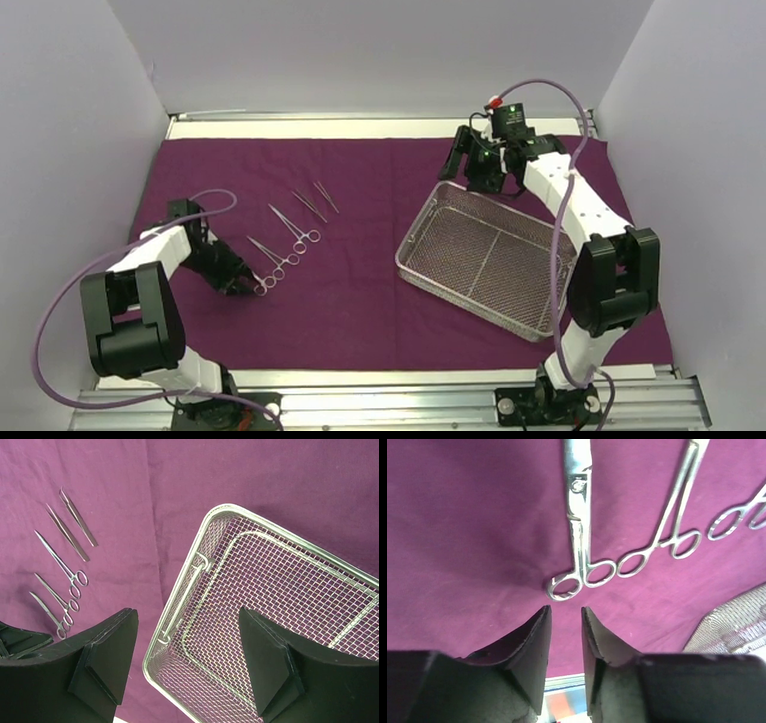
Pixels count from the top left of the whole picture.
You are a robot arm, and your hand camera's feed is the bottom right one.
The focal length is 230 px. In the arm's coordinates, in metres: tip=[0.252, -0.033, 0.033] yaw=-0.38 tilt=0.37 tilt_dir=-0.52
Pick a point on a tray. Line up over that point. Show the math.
Tray: at (737, 623)
Where the gripper would land: (558, 587)
Offset right in the picture ≈ 0.255 m
Offset up in the picture ≈ -0.179 m
Picture right, in the arm's axes = (cos(yaw), sin(yaw)) = (cos(-0.38), sin(-0.38)) = (0.929, -0.371)
Picture up, in the arm's axes = (-sin(yaw), cos(yaw)) = (0.371, 0.929)
Move = offset right × picture right + offset up × picture up = 0.255 × (0.929, -0.371) + (-0.179) × (0.371, 0.929) = (0.170, -0.261) m
Goal = tip + move = (0.252, -0.033) + (0.170, -0.261) = (0.422, -0.294) m
Length of the move = √(0.170² + (-0.261)²) = 0.311 m
Lined up before the move (within 0.02 m)? 0.311 ≥ 0.02, so no
